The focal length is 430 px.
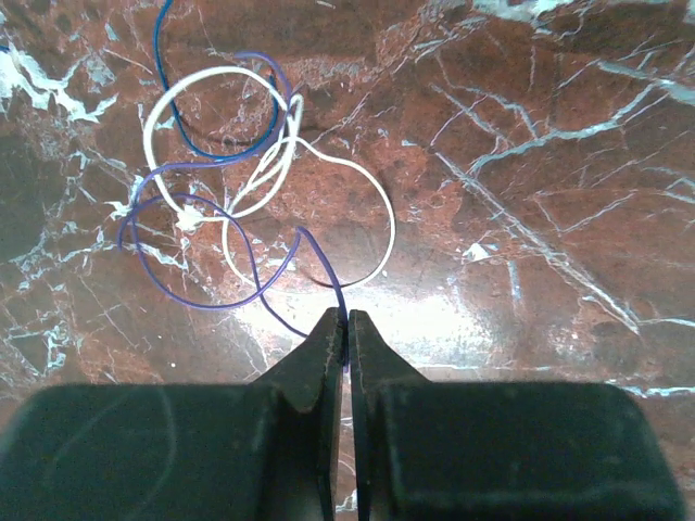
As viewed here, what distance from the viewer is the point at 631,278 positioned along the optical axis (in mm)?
207

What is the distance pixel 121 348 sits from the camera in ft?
1.074

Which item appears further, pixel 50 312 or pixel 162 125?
pixel 50 312

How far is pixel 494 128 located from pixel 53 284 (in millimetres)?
326

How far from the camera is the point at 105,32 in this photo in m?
0.228

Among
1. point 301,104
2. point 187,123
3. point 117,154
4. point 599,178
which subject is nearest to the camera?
point 599,178

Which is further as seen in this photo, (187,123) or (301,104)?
(187,123)

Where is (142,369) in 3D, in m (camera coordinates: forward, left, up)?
(0.331, 0.162, -0.083)

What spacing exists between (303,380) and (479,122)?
161 millimetres

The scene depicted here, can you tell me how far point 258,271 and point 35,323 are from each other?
0.721 ft

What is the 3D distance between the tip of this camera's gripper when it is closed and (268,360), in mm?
159

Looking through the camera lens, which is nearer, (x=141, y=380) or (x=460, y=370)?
(x=460, y=370)

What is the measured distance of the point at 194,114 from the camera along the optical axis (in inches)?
9.21

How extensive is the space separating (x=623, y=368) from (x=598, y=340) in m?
0.022

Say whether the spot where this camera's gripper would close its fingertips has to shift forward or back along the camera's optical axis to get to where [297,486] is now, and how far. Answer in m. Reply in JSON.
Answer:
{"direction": "back", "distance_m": 0.097}

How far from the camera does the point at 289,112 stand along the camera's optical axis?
220 millimetres

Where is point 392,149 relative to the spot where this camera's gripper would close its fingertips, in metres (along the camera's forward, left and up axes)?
(0.064, -0.027, 0.075)

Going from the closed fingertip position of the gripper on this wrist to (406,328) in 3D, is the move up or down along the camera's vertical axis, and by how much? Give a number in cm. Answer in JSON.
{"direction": "down", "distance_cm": 2.0}

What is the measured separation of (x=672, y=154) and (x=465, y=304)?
11.6 centimetres

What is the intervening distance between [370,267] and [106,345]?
0.229m

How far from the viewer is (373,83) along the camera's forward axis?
203 mm

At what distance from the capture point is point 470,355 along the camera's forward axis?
9.76 inches

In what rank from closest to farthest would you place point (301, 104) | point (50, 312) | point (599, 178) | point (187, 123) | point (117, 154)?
point (599, 178)
point (301, 104)
point (187, 123)
point (117, 154)
point (50, 312)

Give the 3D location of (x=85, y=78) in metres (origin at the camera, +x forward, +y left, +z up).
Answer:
(0.243, 0.153, 0.107)

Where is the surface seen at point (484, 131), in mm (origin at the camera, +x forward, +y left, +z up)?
(199, -63, 62)

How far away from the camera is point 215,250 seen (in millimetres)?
267

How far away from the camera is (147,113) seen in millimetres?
241
